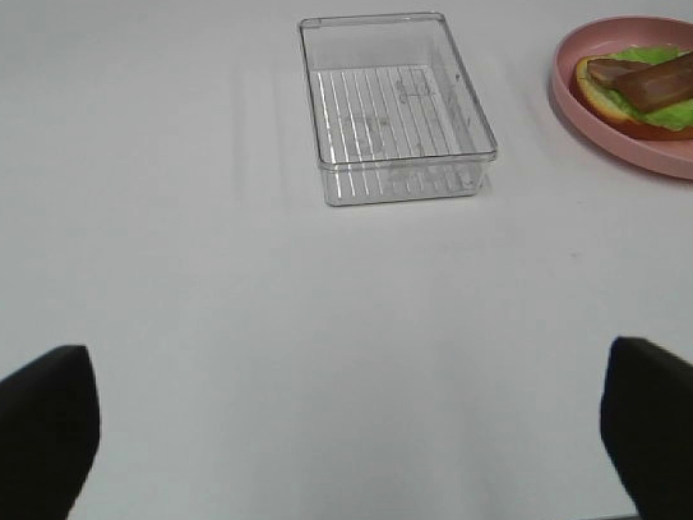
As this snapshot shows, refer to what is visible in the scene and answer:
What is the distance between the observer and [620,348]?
0.380 ft

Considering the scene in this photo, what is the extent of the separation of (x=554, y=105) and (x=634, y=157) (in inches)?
3.63

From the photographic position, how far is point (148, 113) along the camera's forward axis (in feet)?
1.769

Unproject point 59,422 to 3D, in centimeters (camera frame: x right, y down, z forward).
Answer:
(-4.7, 2.7, 10.7)

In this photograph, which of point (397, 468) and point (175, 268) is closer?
point (397, 468)

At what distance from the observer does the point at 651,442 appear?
0.107 m

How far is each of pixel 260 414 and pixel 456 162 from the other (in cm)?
22.4

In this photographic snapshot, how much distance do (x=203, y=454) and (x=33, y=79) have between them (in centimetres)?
39.1

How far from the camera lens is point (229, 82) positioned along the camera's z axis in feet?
1.863

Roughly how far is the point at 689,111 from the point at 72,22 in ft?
1.890

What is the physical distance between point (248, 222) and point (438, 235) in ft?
0.465

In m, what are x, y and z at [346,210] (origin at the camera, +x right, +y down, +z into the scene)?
(0.000, -0.038, 0.477)

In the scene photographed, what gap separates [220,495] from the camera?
350 mm

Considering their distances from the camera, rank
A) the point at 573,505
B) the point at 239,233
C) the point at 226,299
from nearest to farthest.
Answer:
the point at 573,505 → the point at 226,299 → the point at 239,233

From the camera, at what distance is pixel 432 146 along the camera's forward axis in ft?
1.719

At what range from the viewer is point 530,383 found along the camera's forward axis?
0.394m

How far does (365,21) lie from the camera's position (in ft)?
1.825

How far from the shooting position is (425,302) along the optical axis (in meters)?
0.429

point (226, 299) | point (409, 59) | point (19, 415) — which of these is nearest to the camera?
point (19, 415)

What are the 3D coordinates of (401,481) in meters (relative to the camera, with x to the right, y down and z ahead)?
(0.030, 0.121, 0.357)

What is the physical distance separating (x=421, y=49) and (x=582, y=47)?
15.3cm

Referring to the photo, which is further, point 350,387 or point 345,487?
point 350,387

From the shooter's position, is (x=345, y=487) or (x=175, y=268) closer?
(x=345, y=487)
